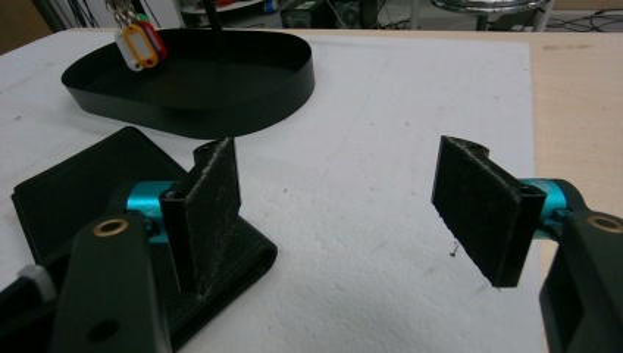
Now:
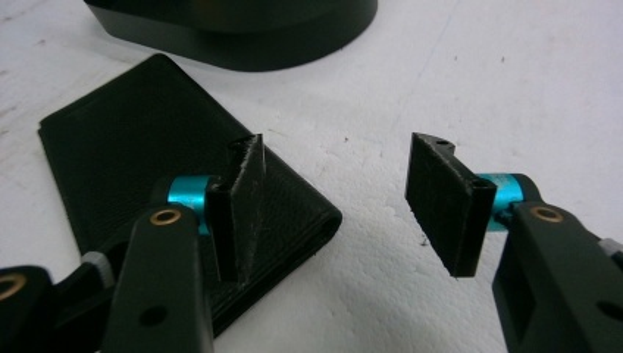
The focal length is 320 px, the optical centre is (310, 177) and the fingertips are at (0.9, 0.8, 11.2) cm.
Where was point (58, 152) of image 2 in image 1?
[30, 212]
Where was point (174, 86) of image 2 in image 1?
[141, 152]
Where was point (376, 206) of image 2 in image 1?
[307, 241]
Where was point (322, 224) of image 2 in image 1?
[259, 254]
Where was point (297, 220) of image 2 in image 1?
[239, 252]
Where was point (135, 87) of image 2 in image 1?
[107, 154]
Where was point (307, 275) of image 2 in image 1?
[250, 300]
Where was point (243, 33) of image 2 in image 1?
[202, 109]
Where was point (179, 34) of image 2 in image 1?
[148, 110]
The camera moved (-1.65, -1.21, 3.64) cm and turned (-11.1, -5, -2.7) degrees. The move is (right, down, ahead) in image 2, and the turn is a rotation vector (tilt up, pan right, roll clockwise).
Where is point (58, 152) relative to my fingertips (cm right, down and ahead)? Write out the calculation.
Same point in image 1: (30, 212)
Lens distortion: small
With the camera's turn undone = (30, 212) rotated by (11.1, 5, 2.7) degrees = (76, 138)
Disparity in x = 76 - 58 = 18 px
Pixels from centre = 76 - 310 = -234 px
Depth = (focal length * move right - pixels from centre * move ahead) / disparity = (320 * (-1.65) - (-234) * 3.64) / 18 = (-528 - (-851.76)) / 18 = 323.76 / 18 = 18.0 cm
Right of the camera: about -14.4 cm
Down from the camera: about -1.4 cm
Offset = (right, down, depth) - fingertips = (-14.4, -1.4, 18.0) - (0.9, 0.8, 11.2) = (-15.3, -2.2, 6.8) cm
Is that point where the fingertips would close? no
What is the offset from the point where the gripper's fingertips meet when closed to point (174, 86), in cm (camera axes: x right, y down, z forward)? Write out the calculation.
Same point in image 1: (141, 152)
Lens distortion: small
With the camera's turn undone = (141, 152) rotated by (11.1, 5, 2.7) degrees = (173, 83)
Disparity in y = 83 - 86 = -3 px, too small to triangulate
Depth: about 19.7 cm
Right of the camera = (x - centre x) * depth / focal length = (174 - 310) * 19.7 / 320 = -8.4 cm
Down from the camera = (y - centre y) * depth / focal length = (86 - 177) * 19.7 / 320 = -5.6 cm
Offset = (right, down, depth) - fingertips = (-8.4, -5.6, 19.7) - (0.9, 0.8, 11.2) = (-9.3, -6.4, 8.5) cm
Is that point where the fingertips would close? no
